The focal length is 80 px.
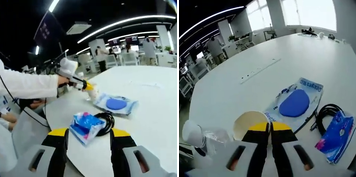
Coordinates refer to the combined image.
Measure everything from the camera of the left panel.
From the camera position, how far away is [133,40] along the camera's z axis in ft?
7.65

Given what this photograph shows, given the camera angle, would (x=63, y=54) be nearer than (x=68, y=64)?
No

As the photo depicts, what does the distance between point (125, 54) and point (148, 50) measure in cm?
88.7

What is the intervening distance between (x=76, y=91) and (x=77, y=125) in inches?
16.95

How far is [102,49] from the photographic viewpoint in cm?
307.4

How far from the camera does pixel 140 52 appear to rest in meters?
2.46

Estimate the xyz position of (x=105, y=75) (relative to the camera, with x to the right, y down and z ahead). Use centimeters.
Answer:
(19.1, -14.6, 86.7)

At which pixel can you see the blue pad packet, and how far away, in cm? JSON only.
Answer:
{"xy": [115, 104], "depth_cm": 35.3}

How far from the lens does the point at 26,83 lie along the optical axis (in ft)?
0.77

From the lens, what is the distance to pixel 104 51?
3005 millimetres

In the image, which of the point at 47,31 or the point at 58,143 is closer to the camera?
the point at 58,143

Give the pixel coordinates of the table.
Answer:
(164,99)

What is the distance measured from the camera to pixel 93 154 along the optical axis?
0.571 ft

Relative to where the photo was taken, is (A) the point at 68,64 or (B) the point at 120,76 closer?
(A) the point at 68,64

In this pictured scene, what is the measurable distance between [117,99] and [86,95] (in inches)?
9.77

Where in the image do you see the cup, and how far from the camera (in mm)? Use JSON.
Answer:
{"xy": [93, 93], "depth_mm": 411}

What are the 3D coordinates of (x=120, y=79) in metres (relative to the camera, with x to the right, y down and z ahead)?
(0.275, -0.081, 0.641)

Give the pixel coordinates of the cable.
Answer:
(106, 120)

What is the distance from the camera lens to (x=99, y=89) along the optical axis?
584 millimetres

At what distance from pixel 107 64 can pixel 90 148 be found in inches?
125.22

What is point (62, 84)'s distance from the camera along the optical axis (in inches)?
13.54
